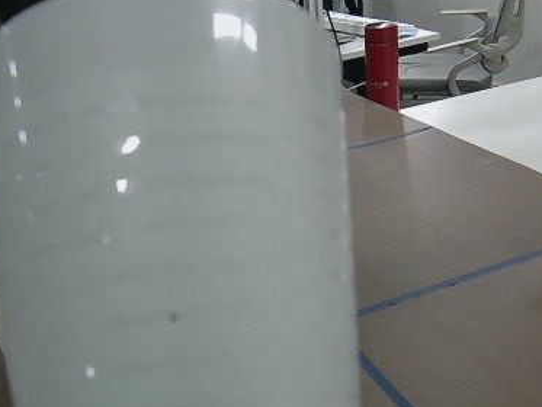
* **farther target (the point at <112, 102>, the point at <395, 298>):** the point at <395, 298>
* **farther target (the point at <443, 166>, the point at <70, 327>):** the point at <443, 166>
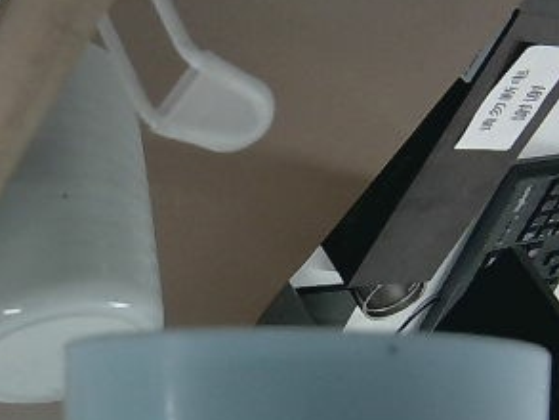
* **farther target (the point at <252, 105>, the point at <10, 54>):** the point at <252, 105>
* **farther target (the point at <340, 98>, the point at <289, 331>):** the point at <340, 98>
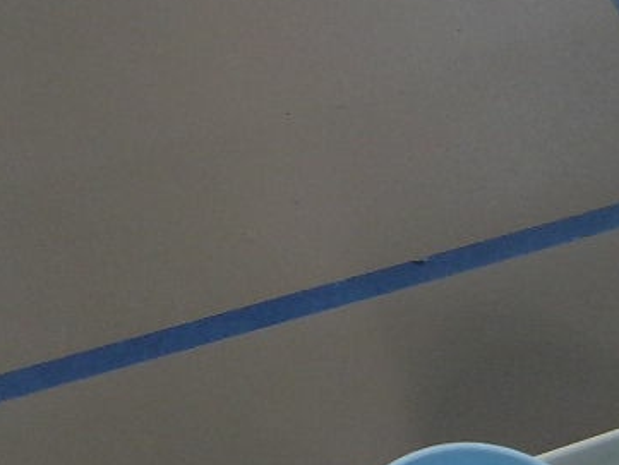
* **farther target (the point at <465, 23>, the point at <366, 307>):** the point at <465, 23>
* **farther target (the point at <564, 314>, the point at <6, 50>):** the point at <6, 50>
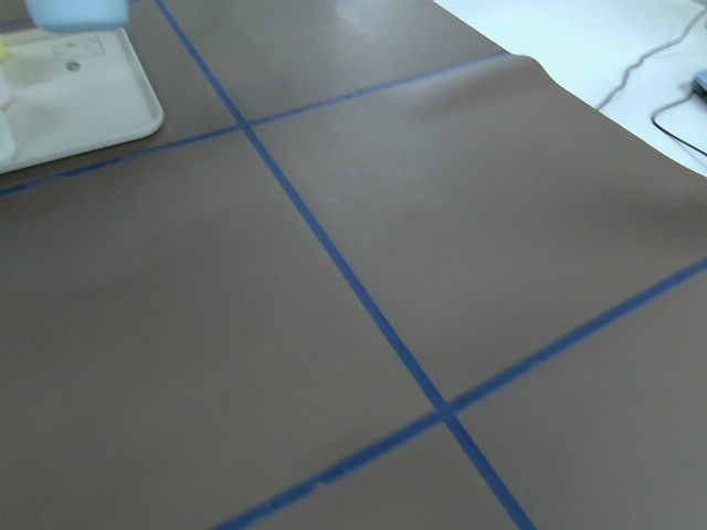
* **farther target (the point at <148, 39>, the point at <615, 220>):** the point at <148, 39>
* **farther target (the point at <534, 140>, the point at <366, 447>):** the point at <534, 140>
